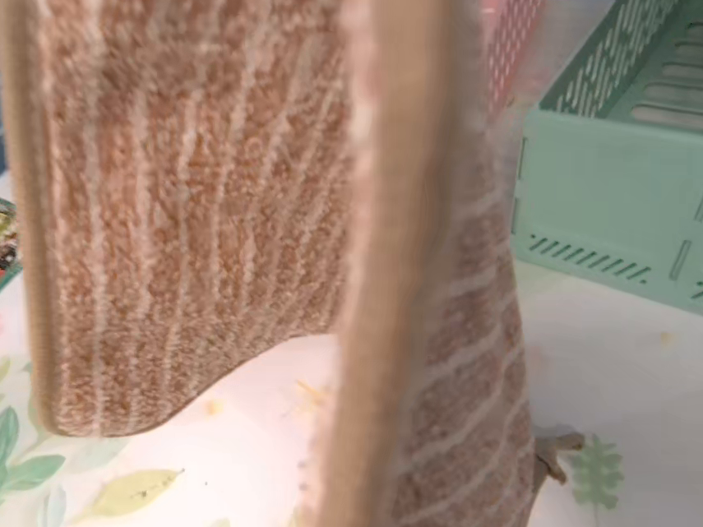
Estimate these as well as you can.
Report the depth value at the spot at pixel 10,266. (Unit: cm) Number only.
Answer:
43.8
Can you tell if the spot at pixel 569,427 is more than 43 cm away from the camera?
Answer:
no
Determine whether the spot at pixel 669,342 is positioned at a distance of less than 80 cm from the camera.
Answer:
yes
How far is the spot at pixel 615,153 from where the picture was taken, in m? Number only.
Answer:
0.306
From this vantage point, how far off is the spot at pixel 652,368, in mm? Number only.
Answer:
316
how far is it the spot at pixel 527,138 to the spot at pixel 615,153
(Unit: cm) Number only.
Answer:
3.9
